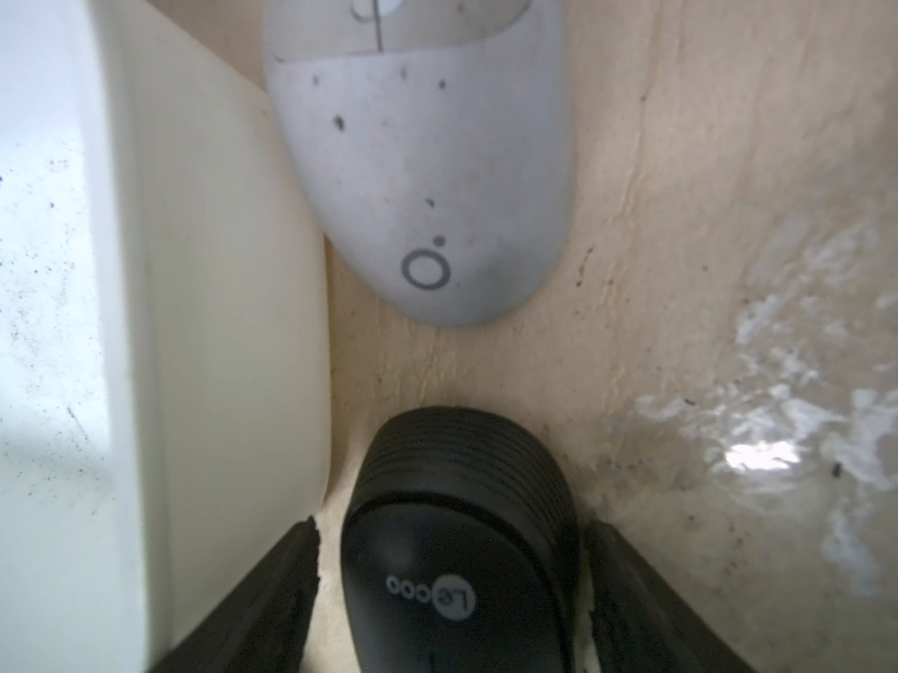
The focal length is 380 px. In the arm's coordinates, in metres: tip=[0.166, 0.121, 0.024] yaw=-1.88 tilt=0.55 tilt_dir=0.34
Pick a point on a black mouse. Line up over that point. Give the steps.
Black mouse: pixel (458, 589)
Going straight down, the gripper lands at: (454, 548)
Error right in the picture ≈ 0.004 m
Error up in the picture ≈ -0.003 m
Picture right, in the arm's axes = (cos(yaw), sin(yaw)) = (cos(-1.88), sin(-1.88)) = (-0.304, -0.953)
Picture up, in the arm's axes = (-sin(yaw), cos(yaw)) = (0.953, -0.304)
Move = error right × picture right + error up × picture up = 0.004 × (-0.304, -0.953) + (-0.003) × (0.953, -0.304) = (-0.004, -0.003) m
New position = tip + move = (0.166, 0.121) + (-0.004, -0.003) = (0.162, 0.118) m
Length of the move = √((-0.004)² + (-0.003)²) = 0.005 m
Already lined up (within 0.02 m)? 0.005 < 0.02, so yes
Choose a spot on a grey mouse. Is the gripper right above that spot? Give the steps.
Grey mouse: pixel (422, 174)
Going straight down, the gripper lands at: (454, 548)
Error right in the picture ≈ 0.000 m
Error up in the picture ≈ 0.080 m
Picture right, in the arm's axes = (cos(yaw), sin(yaw)) = (cos(-1.88), sin(-1.88)) = (-0.304, -0.953)
Picture up, in the arm's axes = (-sin(yaw), cos(yaw)) = (0.953, -0.304)
Move = error right × picture right + error up × picture up = 0.000 × (-0.304, -0.953) + 0.080 × (0.953, -0.304) = (0.076, -0.024) m
New position = tip + move = (0.166, 0.121) + (0.076, -0.024) = (0.242, 0.097) m
Length of the move = √(0.076² + (-0.024)²) = 0.080 m
Lined up (within 0.02 m)? 0.080 ≥ 0.02, so no
